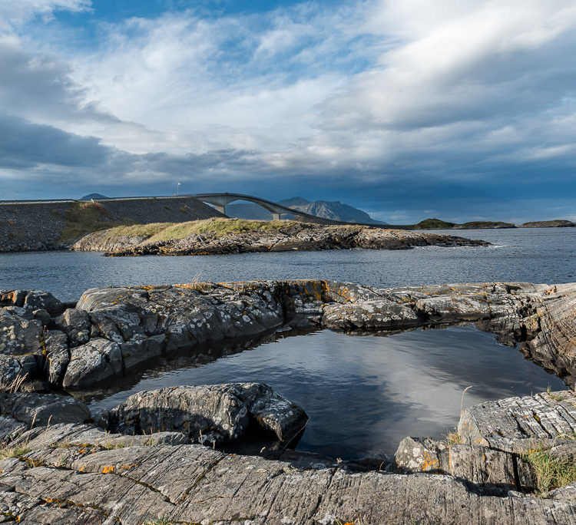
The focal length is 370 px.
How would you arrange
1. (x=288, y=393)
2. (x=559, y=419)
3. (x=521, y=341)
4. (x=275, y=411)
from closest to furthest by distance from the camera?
(x=559, y=419) → (x=275, y=411) → (x=288, y=393) → (x=521, y=341)

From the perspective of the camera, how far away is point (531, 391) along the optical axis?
9.77 meters

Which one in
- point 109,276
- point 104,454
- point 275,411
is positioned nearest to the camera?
point 104,454

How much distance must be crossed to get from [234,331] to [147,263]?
147 feet

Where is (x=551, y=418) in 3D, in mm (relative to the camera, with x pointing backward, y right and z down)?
(-6762, 4841, 2868)

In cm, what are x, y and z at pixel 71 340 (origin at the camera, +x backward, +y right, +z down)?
(-1226, -722, 259)

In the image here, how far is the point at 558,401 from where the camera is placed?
7.46 meters

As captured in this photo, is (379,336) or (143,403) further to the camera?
(379,336)

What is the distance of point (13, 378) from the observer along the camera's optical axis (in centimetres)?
1032

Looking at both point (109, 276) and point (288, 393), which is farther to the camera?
point (109, 276)

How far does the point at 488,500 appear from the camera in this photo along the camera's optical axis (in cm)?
371

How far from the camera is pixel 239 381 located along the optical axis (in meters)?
11.2

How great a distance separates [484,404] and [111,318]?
11949 mm

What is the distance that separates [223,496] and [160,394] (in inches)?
205

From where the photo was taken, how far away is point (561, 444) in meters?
4.93

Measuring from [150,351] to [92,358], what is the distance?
2.07 meters

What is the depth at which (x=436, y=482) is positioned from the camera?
403 centimetres

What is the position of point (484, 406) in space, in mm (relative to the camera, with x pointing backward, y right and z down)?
(-7547, 4035, 2949)

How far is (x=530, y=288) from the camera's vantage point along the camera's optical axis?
63.3 feet

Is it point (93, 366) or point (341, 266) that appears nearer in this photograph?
point (93, 366)

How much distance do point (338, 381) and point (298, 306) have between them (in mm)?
7874

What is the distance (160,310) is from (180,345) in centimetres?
181
